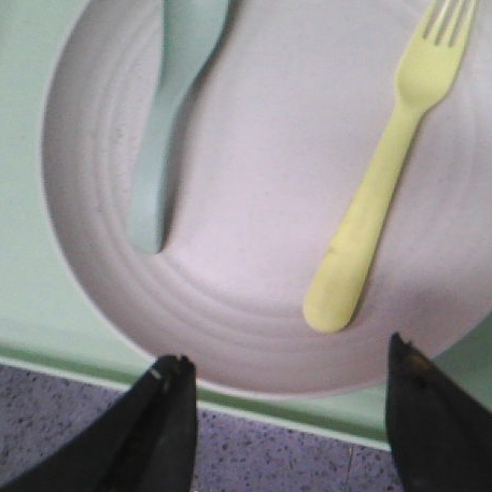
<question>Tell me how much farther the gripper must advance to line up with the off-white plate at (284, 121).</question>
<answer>Approximately 6.3 inches</answer>
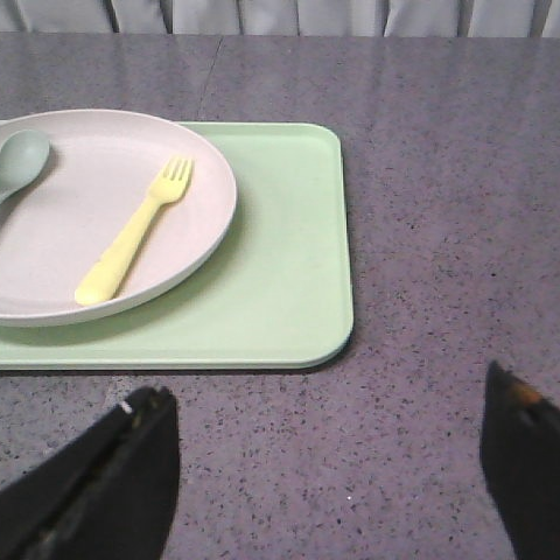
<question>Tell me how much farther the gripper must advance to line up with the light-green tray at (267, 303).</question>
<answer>Approximately 9.2 inches</answer>
